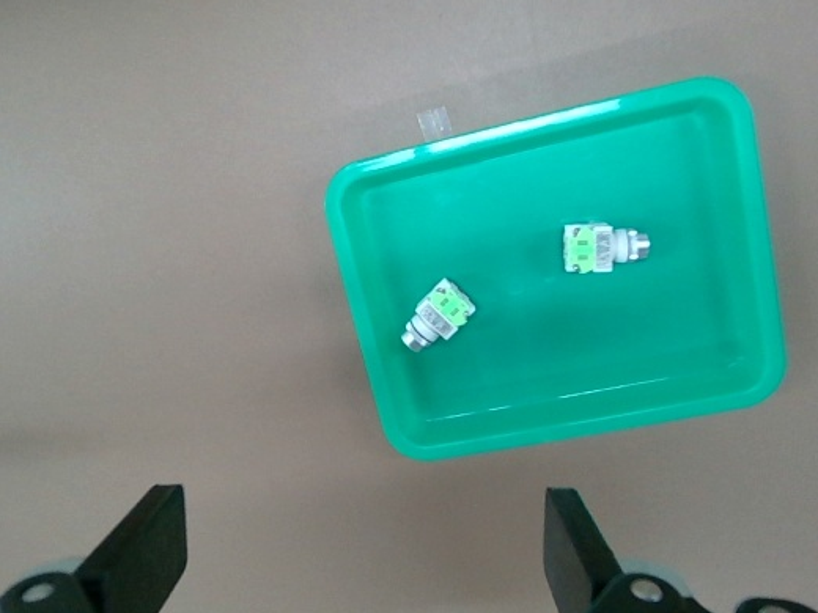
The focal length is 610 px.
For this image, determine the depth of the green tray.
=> It's 519 millimeters away.
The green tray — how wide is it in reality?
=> Best guess: 331 millimeters.
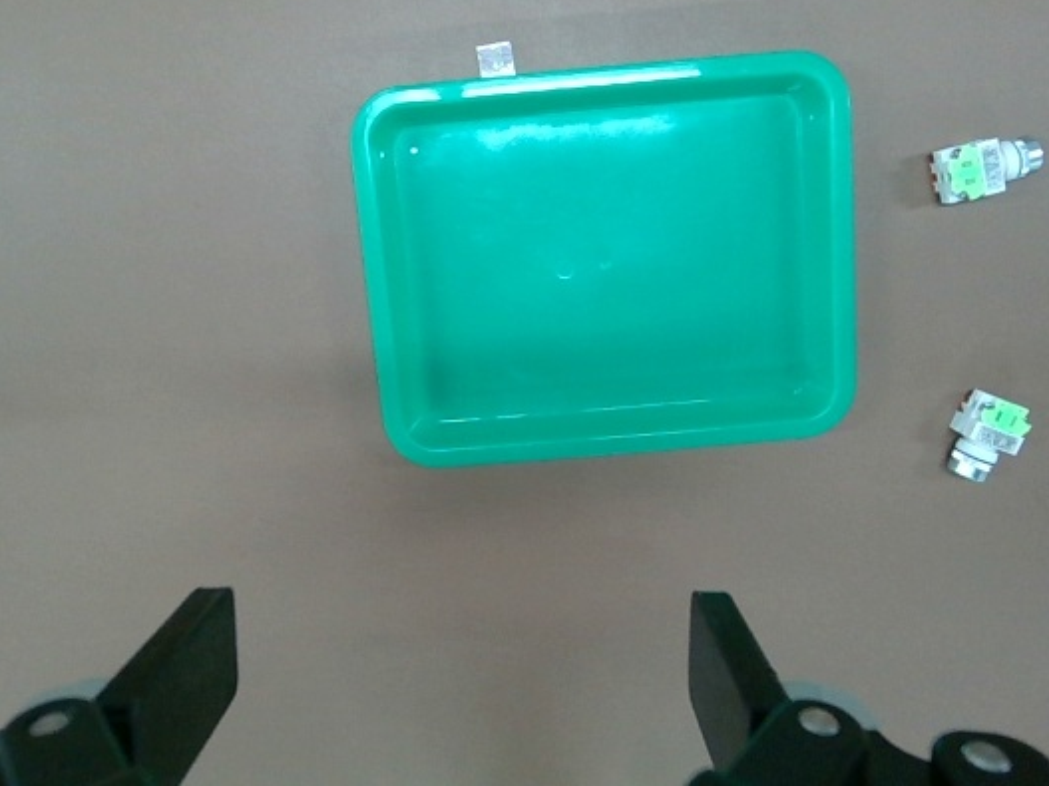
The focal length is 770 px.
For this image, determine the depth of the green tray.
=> It's 558 millimeters away.
